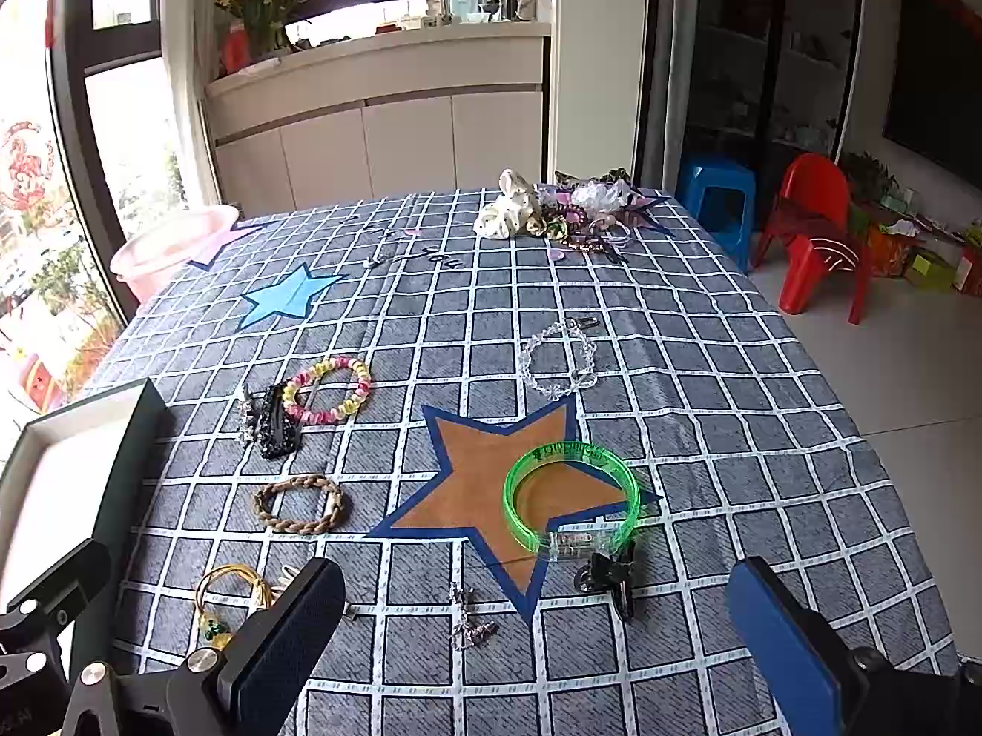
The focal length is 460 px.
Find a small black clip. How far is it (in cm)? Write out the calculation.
Location: (606, 574)
Endpoints: (574, 579), (631, 580)
Apparent size = √((631 - 574)² + (580 - 579)²) = 57 px
Actual size ≈ 2.9 cm
Distance = focal length × actual size / apparent size = 460 × 2.9 / 57 = 23.4 cm
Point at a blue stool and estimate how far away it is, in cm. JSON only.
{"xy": [704, 178], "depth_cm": 129.8}
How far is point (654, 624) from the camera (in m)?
0.208
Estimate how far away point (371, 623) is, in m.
0.205
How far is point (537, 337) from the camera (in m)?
0.357
